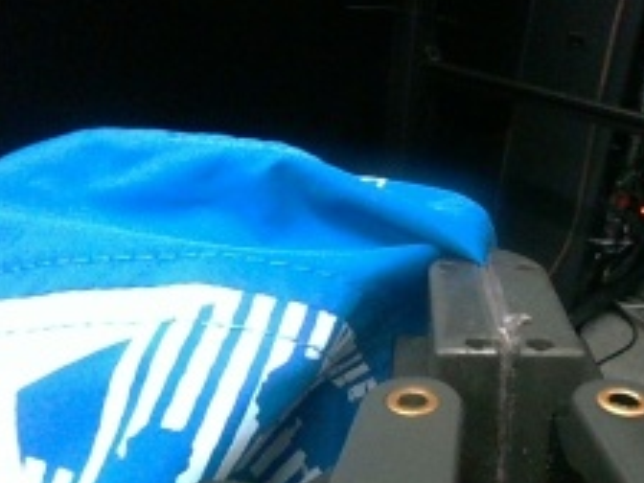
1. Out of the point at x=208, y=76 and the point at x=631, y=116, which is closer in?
The point at x=631, y=116, by the look of it.
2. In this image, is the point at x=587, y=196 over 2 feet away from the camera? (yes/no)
yes
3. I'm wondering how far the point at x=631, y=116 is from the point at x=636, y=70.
Close to 2.9 feet.
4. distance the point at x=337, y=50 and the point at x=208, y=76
1.1 feet
